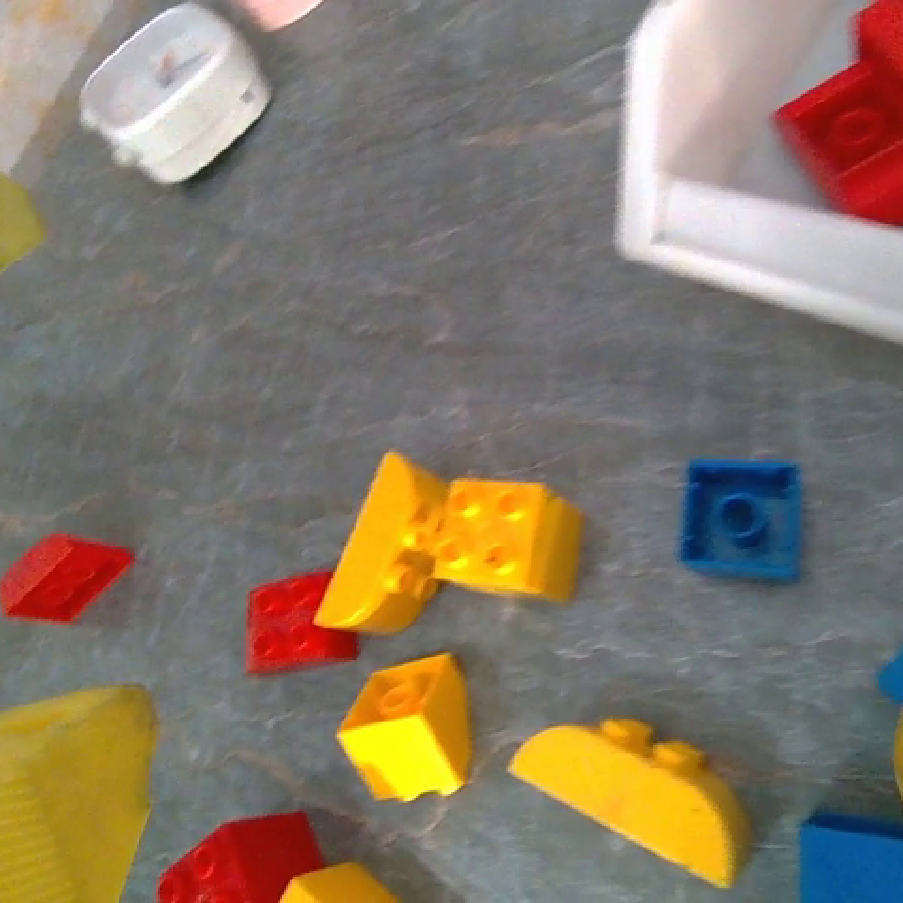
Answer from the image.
**Relative to the TCP, is the small yellow brick at 405,725 off to the right? Write 1 for yes and 0 for no.**
0

**The distance from the gripper fingertips to the blue square brick at 740,518 is what?**
The gap is 5.5 inches.

**What lateral offset separates the yellow curved brick at 631,791 from the gripper's fingertips?**
For the yellow curved brick at 631,791: 1.1 inches to the right.

**Compute the distance along the gripper's forward axis from the finger tips to the small yellow brick at 405,725.**
3.8 inches forward.

